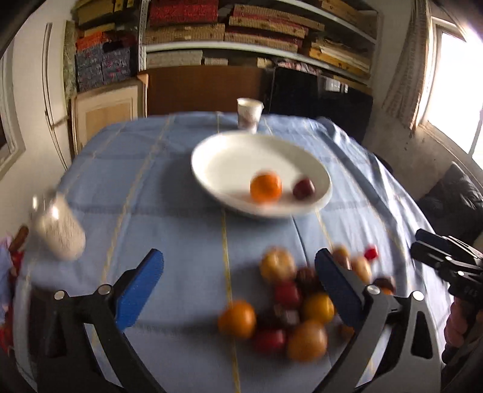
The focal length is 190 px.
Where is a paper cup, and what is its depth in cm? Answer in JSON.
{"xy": [250, 108], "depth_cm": 44.7}
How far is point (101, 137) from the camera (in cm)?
41.4
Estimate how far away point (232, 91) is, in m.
1.127
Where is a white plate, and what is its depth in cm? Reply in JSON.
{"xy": [227, 160], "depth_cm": 36.7}
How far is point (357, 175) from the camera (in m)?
0.398
